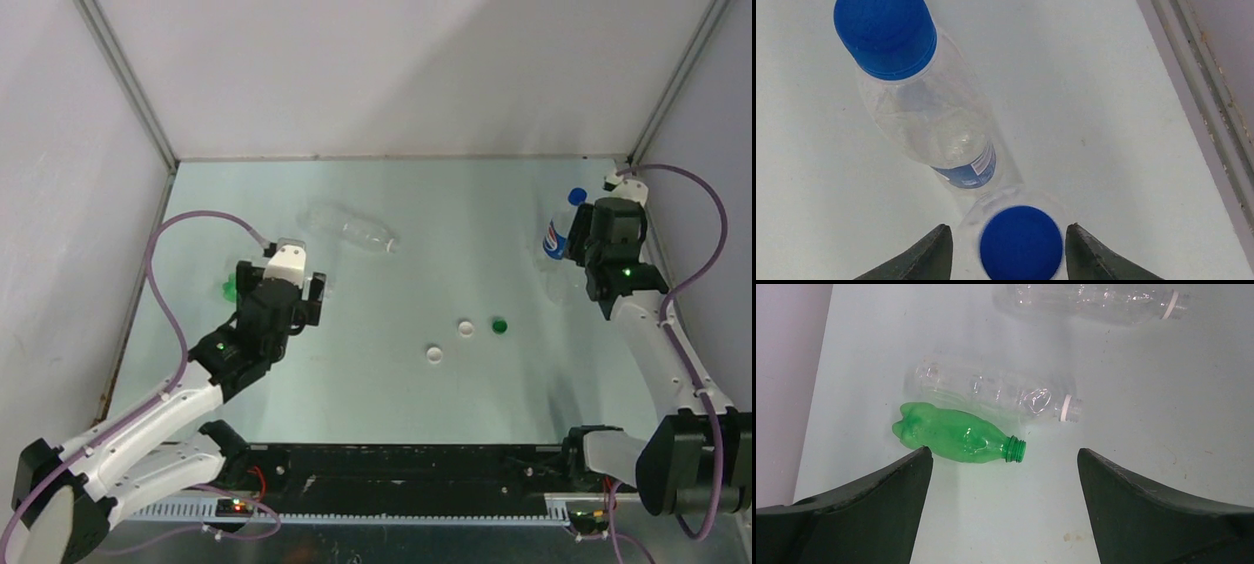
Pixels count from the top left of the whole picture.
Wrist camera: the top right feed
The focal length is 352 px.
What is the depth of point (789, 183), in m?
0.342
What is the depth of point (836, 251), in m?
0.330
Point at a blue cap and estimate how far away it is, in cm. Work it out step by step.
Pixel: (885, 32)
Edges: (840, 37), (936, 37)
Size in the image = 936 - 840 = 96 px
Real size ≈ 3.1 cm
Depth = focal length * real size / size in the image = 352 * 3.1 / 96 = 11.4 cm
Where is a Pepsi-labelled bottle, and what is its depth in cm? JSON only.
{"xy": [943, 129], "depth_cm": 16.4}
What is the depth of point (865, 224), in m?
0.333
